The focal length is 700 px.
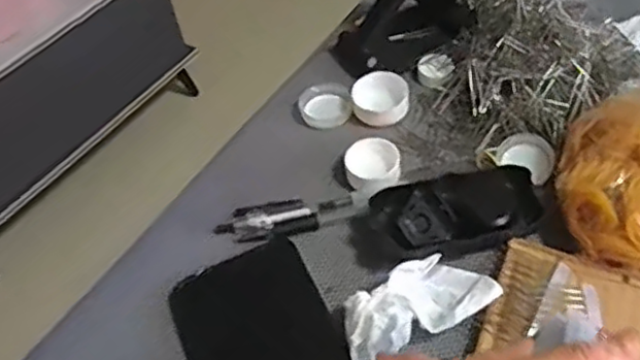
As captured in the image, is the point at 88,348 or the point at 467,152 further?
the point at 467,152

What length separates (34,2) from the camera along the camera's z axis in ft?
4.16

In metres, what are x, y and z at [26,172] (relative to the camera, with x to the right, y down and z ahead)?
(-0.494, -0.017, 1.315)

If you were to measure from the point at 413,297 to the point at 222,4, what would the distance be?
1798mm

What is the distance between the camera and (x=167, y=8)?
139.7 centimetres

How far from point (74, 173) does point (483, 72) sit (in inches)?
51.44

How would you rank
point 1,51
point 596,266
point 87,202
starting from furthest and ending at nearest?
point 87,202 > point 1,51 > point 596,266

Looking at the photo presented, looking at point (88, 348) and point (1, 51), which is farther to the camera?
point (1, 51)

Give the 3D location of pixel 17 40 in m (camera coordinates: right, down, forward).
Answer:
(-0.492, -0.235, 1.250)

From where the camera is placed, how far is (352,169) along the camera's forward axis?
49.3 cm

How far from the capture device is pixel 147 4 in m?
1.36

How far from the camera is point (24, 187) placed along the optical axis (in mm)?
1329

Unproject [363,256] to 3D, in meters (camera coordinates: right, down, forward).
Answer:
(0.030, 0.050, 0.464)

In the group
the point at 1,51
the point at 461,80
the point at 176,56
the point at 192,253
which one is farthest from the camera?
the point at 176,56

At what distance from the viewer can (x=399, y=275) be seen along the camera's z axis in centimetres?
42.4

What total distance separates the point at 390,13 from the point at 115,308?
11.66 inches

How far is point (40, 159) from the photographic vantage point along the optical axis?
1325 mm

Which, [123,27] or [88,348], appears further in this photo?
[123,27]

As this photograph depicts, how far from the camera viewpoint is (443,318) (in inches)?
16.15

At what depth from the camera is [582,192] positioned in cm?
42.5

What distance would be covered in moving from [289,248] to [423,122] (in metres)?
0.15

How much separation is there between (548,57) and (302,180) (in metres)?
0.20

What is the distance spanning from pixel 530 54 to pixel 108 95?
1.01 meters
